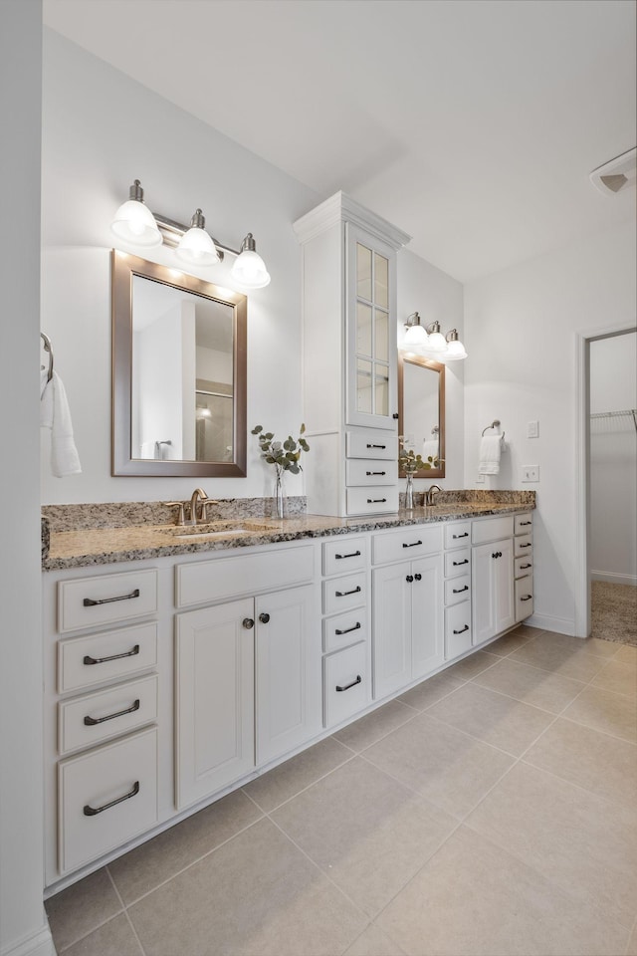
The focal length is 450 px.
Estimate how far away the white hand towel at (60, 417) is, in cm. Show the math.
Edge pixels: (45, 370), (66, 477)
Real size ≈ 31.6 cm
Apparent size = √((66 - 45)² + (477 - 370)²) = 109 px
Distance from the camera = focal length · real size / apparent size = 450 · 31.6 / 109 = 130.5 cm
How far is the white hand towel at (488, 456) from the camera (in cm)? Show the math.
Edge pixels: (487, 432), (484, 475)
Real size ≈ 32.5 cm
Apparent size = √((487 - 484)² + (475 - 432)²) = 43 px
Distance from the camera = focal length · real size / apparent size = 450 · 32.5 / 43 = 340.1 cm
